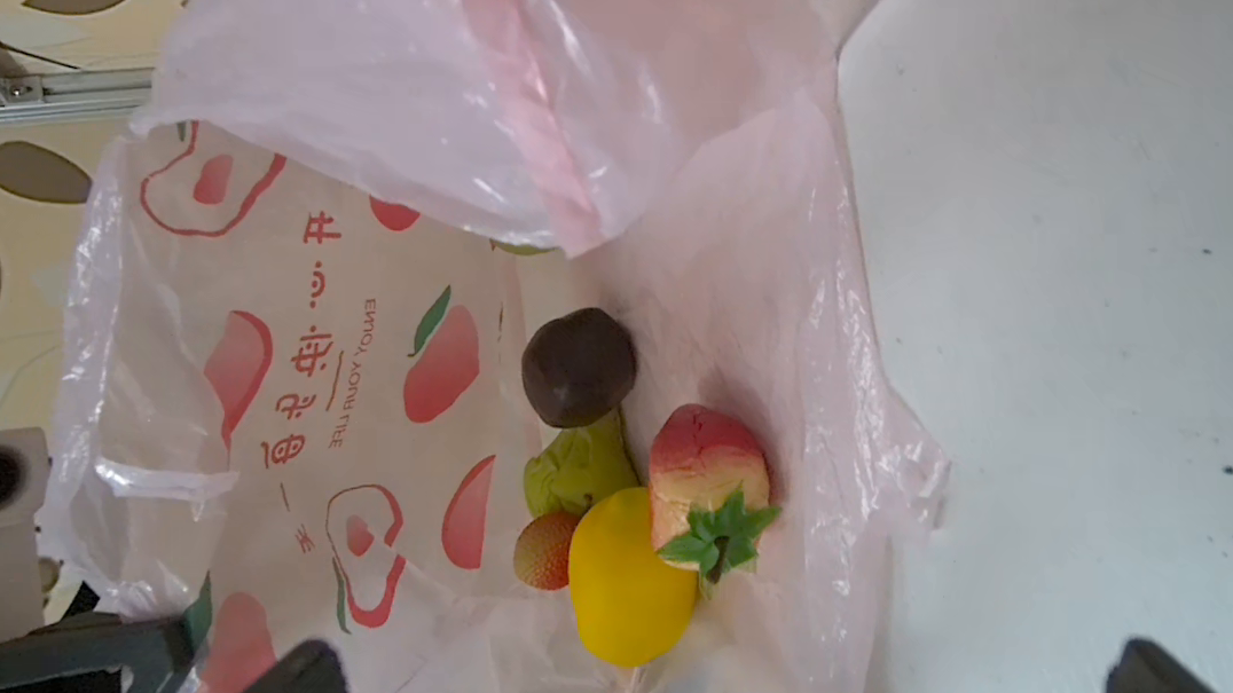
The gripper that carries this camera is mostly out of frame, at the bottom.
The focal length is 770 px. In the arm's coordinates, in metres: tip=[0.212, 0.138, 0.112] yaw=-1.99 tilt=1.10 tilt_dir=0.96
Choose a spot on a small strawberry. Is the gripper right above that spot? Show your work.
Small strawberry: pixel (544, 544)
Where the gripper would land: (1222, 452)
Offset right in the picture ≈ -0.287 m
Offset up in the picture ≈ -0.188 m
Picture right, in the arm's axes = (cos(yaw), sin(yaw)) = (cos(-1.99), sin(-1.99)) = (-0.407, -0.913)
Picture up, in the arm's axes = (-sin(yaw), cos(yaw)) = (0.913, -0.407)
Move = offset right × picture right + offset up × picture up = -0.287 × (-0.407, -0.913) + (-0.188) × (0.913, -0.407) = (-0.055, 0.339) m
Target = tip + move = (0.212, 0.138) + (-0.055, 0.339) = (0.157, 0.477) m
Length of the move = √((-0.055)² + 0.339²) = 0.343 m
Lined up (within 0.02 m)? 0.343 ≥ 0.02, so no
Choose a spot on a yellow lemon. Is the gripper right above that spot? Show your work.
Yellow lemon: pixel (636, 592)
Where the gripper would land: (1222, 452)
Offset right in the picture ≈ -0.230 m
Offset up in the picture ≈ -0.187 m
Picture right, in the arm's axes = (cos(yaw), sin(yaw)) = (cos(-1.99), sin(-1.99)) = (-0.407, -0.913)
Picture up, in the arm's axes = (-sin(yaw), cos(yaw)) = (0.913, -0.407)
Move = offset right × picture right + offset up × picture up = -0.230 × (-0.407, -0.913) + (-0.187) × (0.913, -0.407) = (-0.077, 0.286) m
Target = tip + move = (0.212, 0.138) + (-0.077, 0.286) = (0.135, 0.424) m
Length of the move = √((-0.077)² + 0.286²) = 0.296 m
Lined up (within 0.02 m)? 0.296 ≥ 0.02, so no
